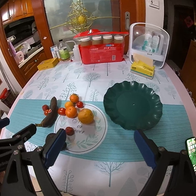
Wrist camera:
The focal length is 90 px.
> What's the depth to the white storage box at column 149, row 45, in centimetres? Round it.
Approx. 44 centimetres.
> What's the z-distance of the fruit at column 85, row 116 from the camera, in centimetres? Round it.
Approx. 29 centimetres.
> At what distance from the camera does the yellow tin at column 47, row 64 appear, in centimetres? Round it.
Approx. 63 centimetres.
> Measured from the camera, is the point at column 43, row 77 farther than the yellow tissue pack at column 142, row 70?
Yep.
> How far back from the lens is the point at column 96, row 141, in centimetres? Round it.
Approx. 27 centimetres.
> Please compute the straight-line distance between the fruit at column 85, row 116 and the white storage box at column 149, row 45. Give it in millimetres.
Approx. 544 millimetres.
